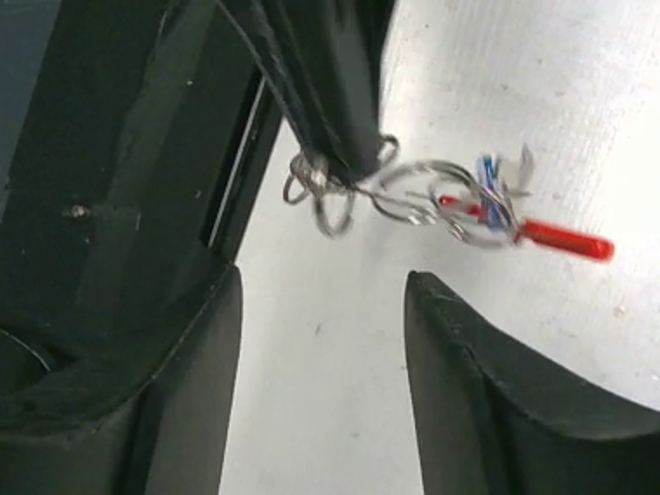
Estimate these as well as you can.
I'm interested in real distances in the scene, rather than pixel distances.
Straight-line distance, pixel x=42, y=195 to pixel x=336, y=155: 12.3 inches.
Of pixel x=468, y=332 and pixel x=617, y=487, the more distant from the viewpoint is pixel x=468, y=332.
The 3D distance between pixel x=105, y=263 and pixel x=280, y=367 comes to 4.7 inches.
